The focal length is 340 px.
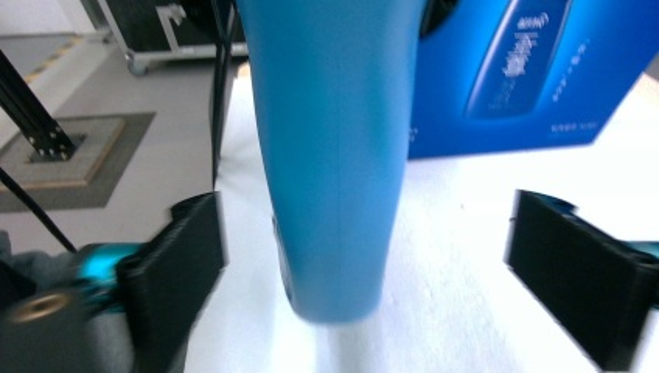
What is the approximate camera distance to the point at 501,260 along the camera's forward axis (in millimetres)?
255

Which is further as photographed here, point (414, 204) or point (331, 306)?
point (414, 204)

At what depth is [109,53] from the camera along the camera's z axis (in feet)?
6.84

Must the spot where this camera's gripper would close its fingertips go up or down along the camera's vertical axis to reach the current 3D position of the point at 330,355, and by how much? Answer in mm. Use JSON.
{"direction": "down", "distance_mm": 101}

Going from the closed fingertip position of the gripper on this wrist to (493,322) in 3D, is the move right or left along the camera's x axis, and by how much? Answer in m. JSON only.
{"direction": "right", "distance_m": 0.100}

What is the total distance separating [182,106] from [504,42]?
5.264ft

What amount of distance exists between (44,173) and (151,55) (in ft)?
2.91

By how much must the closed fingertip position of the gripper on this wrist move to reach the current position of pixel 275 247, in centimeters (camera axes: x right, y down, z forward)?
(-5.1, 4.3, 15.7)

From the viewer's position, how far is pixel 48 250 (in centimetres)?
104.0

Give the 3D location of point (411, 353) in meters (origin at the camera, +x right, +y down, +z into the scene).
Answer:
(0.052, 0.106, 0.212)

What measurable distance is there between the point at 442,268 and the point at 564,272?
185 mm

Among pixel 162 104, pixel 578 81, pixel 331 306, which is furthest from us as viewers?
pixel 162 104

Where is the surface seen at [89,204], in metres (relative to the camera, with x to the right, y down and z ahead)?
(-0.839, 0.065, 1.173)

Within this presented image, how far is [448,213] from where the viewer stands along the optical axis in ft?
0.95

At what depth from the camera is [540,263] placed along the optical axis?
0.08 metres

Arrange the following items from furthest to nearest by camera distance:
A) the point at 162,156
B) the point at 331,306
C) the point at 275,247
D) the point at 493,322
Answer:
1. the point at 162,156
2. the point at 275,247
3. the point at 493,322
4. the point at 331,306

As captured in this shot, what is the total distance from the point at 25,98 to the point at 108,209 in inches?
19.90

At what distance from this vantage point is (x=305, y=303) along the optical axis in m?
0.14

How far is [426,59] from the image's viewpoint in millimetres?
264

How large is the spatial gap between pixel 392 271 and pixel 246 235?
12.1 centimetres

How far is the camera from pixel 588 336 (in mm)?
69

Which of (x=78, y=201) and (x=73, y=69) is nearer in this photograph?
(x=78, y=201)

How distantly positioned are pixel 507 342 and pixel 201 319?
0.664 ft

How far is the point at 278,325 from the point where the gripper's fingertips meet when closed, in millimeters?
150

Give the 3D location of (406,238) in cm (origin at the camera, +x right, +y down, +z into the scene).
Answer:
(6.2, 4.3, 27.2)

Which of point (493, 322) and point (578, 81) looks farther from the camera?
point (578, 81)

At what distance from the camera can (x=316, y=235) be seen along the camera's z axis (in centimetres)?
11.3
